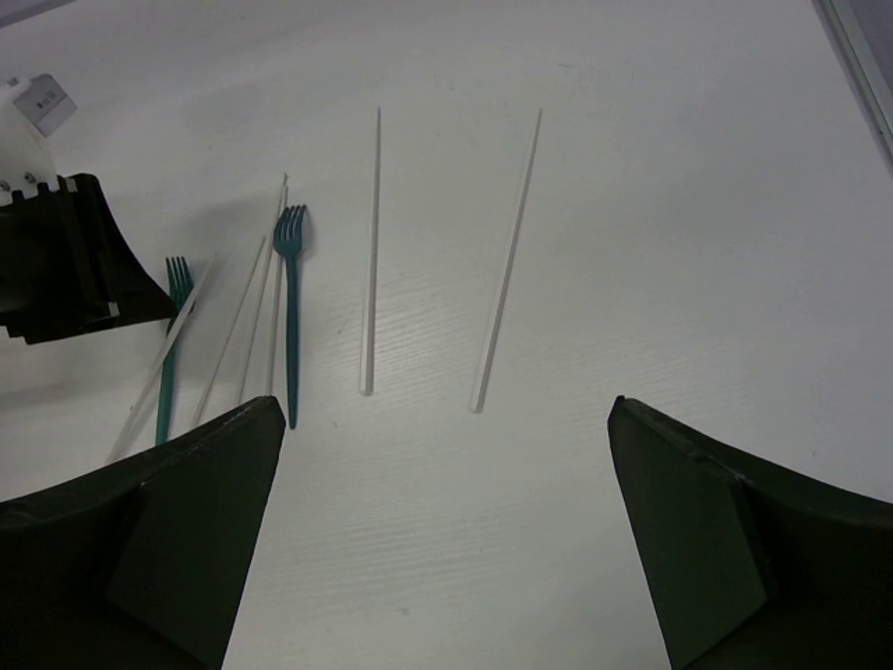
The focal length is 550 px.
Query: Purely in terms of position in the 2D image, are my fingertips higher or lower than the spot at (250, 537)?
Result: The fingertips are higher in the 2D image.
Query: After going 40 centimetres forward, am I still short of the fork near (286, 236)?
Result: Nope
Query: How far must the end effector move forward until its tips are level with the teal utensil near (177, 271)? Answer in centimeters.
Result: About 24.7 centimetres, forward only.
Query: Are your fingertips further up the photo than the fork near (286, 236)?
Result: Nope.
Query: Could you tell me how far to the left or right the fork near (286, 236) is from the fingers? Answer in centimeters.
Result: Probably 12.1 centimetres to the left.
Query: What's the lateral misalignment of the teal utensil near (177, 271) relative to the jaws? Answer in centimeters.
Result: Approximately 21.7 centimetres to the left.
